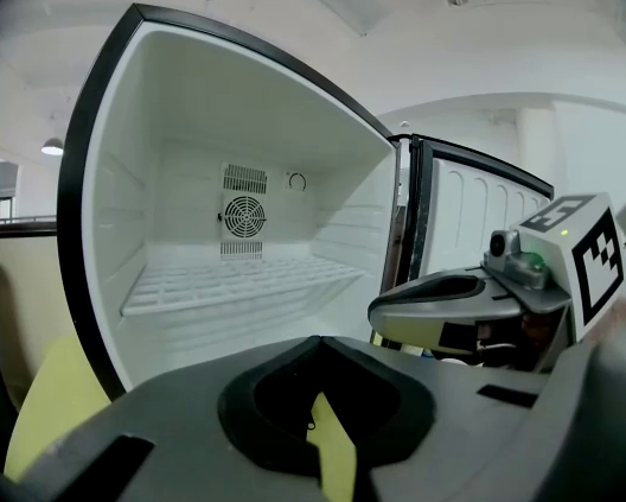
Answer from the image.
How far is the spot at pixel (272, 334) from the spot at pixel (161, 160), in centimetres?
39 cm.
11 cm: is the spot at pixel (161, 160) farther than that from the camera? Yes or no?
Yes.
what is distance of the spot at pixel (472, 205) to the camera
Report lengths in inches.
10 in.
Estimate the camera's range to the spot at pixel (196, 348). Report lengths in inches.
11 in.
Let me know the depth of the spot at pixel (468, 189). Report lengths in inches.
10 in.
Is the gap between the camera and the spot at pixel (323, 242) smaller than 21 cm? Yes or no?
No.
